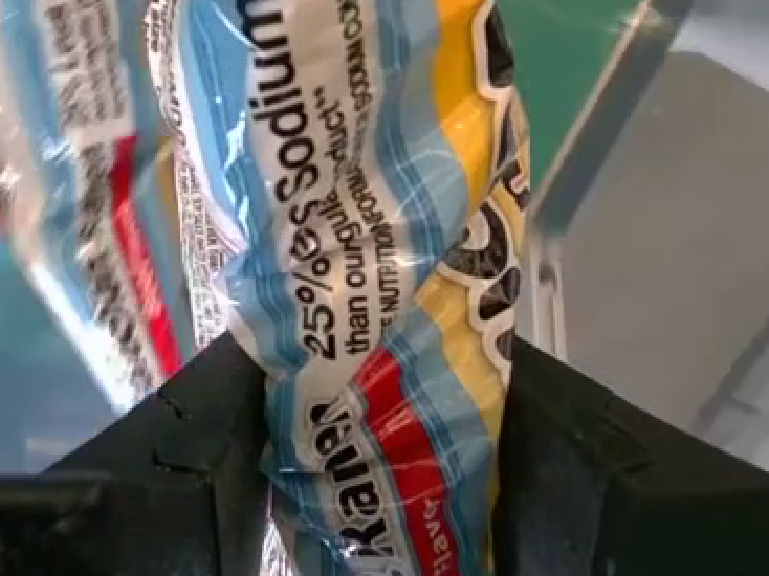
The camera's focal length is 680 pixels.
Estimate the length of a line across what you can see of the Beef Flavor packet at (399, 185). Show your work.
True size ≈ 3.5 cm
Endpoints: (222, 246), (526, 143)
Size in pixels = √((526 − 222)² + (246 − 143)²) = 321 px
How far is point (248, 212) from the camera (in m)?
0.068
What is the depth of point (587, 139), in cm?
29.7
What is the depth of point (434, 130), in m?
0.072
